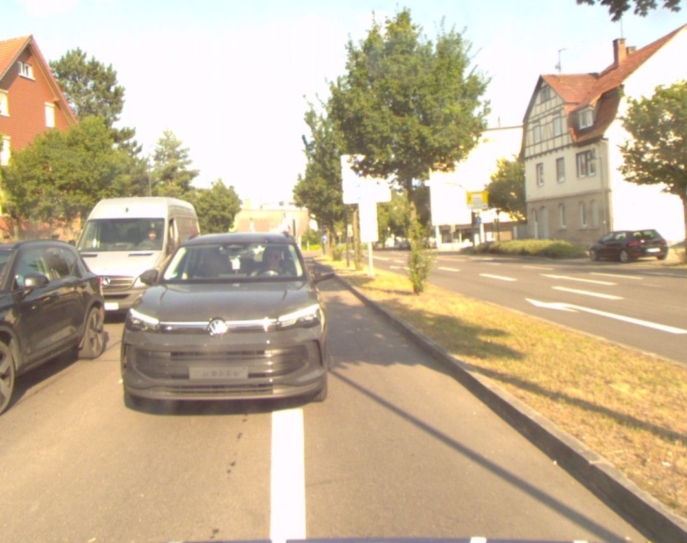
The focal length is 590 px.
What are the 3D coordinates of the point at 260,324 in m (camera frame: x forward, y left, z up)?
(4.85, 0.71, -0.43)

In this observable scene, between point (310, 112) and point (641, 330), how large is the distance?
51.3ft

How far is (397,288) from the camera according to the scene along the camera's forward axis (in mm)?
16894

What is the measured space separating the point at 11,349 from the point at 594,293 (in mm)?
14074

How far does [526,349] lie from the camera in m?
8.07

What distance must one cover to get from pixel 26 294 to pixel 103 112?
134 feet

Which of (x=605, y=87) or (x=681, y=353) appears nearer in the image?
(x=681, y=353)

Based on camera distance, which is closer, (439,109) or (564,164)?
(439,109)

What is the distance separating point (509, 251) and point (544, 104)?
411 inches

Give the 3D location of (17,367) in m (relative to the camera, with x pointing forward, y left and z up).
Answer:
(5.52, 3.23, -0.94)

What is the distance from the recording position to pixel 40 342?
237 inches

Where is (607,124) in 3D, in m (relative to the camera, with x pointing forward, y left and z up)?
(34.46, -14.43, 8.26)

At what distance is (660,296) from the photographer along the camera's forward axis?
14.7 m

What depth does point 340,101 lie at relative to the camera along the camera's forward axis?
1258 centimetres

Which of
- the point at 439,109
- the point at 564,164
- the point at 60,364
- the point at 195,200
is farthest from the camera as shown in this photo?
the point at 195,200

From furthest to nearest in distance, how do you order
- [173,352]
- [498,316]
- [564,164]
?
[564,164] > [498,316] > [173,352]

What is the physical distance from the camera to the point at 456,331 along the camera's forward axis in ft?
31.0

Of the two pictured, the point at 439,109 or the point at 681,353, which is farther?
the point at 439,109

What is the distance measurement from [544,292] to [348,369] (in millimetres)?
10038

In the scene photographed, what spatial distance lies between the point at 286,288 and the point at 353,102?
20.8 feet

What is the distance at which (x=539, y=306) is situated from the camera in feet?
43.8

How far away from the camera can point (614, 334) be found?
9.80m

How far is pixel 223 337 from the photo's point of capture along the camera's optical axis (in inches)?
184
